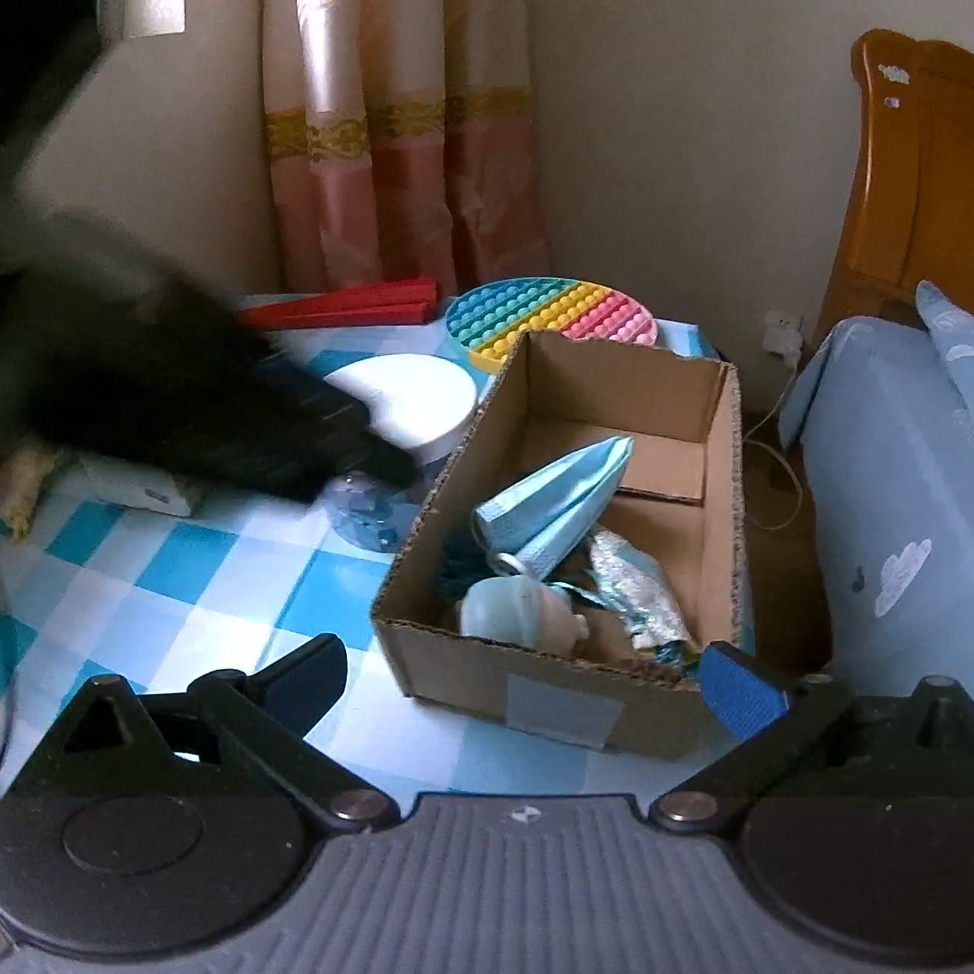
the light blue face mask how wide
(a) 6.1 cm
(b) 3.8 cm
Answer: (b)
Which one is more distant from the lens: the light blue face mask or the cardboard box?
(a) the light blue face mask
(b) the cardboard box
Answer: (b)
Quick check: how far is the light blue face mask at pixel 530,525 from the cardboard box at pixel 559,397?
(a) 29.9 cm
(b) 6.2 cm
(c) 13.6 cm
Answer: (c)
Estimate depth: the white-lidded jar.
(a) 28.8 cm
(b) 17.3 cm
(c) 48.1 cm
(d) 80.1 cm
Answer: (a)
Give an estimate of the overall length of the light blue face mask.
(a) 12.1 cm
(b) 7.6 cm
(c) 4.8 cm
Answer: (b)
